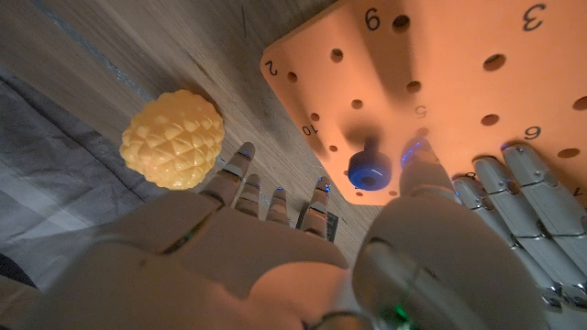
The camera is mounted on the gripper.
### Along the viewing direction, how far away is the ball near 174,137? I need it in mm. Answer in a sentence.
I'd say 180 millimetres.

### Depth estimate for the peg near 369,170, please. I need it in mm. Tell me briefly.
Looks like 149 millimetres.

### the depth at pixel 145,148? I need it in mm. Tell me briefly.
About 172 millimetres.

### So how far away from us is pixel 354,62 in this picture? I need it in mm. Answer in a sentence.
It's roughly 134 millimetres from the lens.

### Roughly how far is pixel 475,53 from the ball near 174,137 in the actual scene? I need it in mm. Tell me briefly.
Roughly 217 millimetres.

